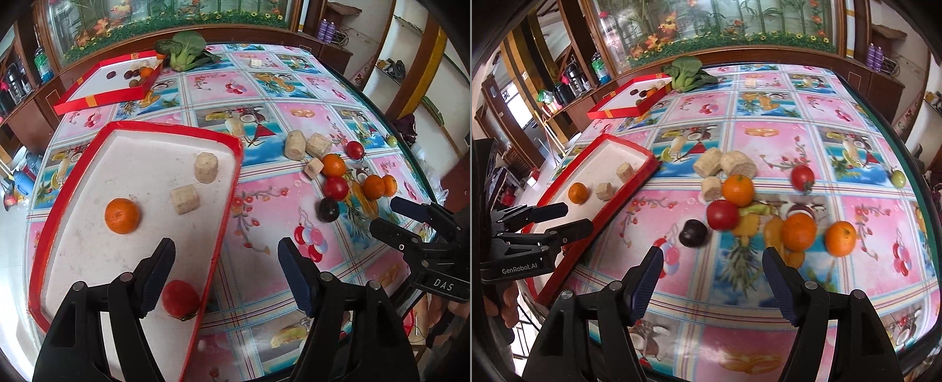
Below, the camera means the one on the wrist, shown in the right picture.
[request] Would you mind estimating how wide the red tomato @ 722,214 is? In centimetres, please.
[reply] 3.1 cm
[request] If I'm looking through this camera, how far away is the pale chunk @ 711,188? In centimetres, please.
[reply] 19.3 cm
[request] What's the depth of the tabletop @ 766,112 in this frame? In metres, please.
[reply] 0.299 m
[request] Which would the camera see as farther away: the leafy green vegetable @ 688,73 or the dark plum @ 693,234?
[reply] the leafy green vegetable
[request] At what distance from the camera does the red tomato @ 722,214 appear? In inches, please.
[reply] 6.7 in
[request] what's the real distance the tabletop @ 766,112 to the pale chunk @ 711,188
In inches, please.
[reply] 8.4 in
